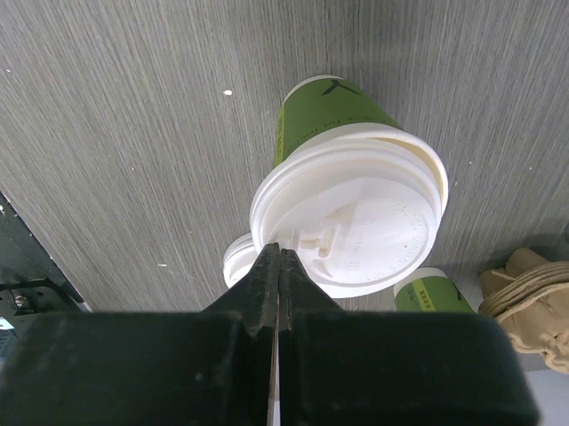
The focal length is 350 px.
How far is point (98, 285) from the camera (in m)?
0.351
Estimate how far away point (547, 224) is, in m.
0.343
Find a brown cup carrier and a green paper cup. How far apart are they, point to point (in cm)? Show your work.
Brown cup carrier: at (524, 293), depth ≈ 31.9 cm
Green paper cup: at (428, 290), depth ≈ 34.6 cm
Gap across the image ≈ 7.9 cm
Depth gap = 34.6 − 31.9 = 2.7 cm
Total distance = √(gap across the image² + depth gap²) = √(7.9² + 2.7²) = 8.3 cm
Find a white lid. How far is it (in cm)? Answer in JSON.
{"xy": [352, 203], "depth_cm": 13.7}
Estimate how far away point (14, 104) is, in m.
0.228
